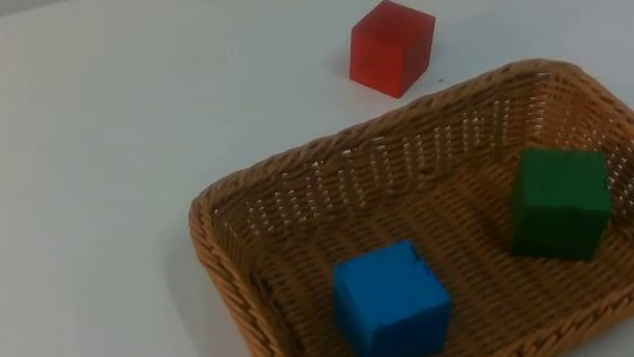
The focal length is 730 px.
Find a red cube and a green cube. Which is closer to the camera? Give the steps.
Red cube: pixel (392, 39), depth ≈ 56.8 cm
Green cube: pixel (560, 201), depth ≈ 43.8 cm
Compare the depths: 43.8 < 56.8
Answer: green cube
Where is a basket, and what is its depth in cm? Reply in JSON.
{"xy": [422, 173], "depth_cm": 51.5}
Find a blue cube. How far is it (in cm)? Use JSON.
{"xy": [392, 303], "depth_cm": 39.8}
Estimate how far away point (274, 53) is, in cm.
64.8
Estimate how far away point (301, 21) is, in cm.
67.8
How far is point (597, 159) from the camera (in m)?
0.456
